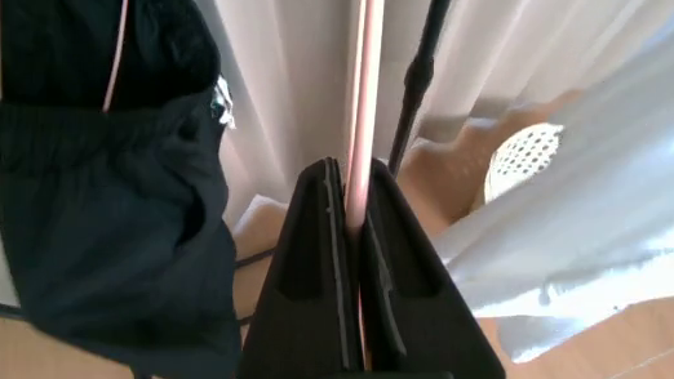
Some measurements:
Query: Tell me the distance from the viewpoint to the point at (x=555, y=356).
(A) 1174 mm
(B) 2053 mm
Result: A
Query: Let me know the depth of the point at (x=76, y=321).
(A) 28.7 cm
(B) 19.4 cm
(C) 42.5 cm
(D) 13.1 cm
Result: A
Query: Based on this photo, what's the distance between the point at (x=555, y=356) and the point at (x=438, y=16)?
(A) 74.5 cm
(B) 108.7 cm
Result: B
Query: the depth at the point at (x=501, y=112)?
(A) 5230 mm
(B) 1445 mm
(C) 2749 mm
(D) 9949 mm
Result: B
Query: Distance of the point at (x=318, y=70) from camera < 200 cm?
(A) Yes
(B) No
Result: A
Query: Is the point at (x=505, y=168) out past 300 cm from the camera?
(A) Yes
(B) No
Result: B
